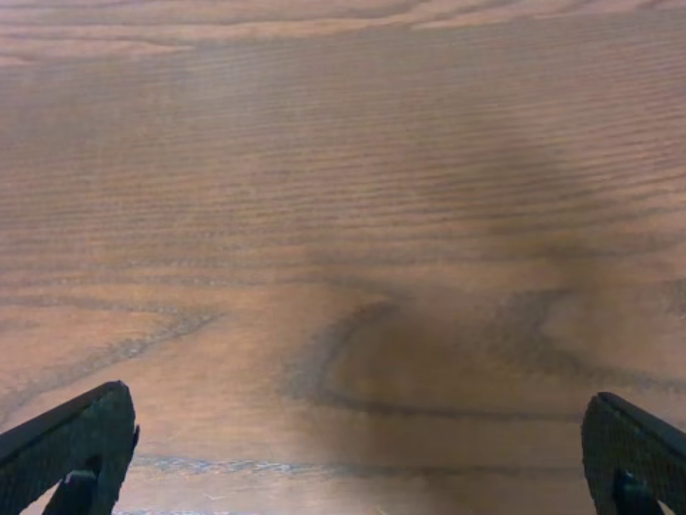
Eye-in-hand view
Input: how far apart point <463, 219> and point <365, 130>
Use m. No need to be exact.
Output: 0.07 m
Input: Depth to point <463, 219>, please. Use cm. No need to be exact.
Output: 22 cm
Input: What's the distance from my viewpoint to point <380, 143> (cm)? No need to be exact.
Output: 25 cm
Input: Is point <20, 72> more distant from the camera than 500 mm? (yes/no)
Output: no
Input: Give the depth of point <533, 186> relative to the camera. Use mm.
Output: 228 mm
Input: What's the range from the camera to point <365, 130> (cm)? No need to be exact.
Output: 25 cm
